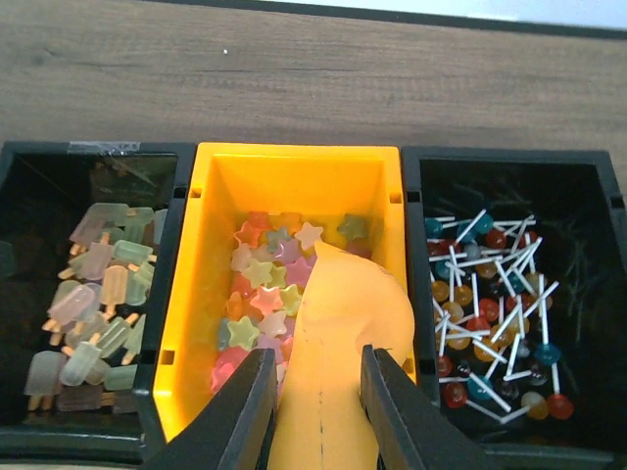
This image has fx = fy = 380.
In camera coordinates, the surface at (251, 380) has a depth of 0.08 m.
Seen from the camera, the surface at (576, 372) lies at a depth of 0.23 m.
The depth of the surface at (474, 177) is 0.23 m.
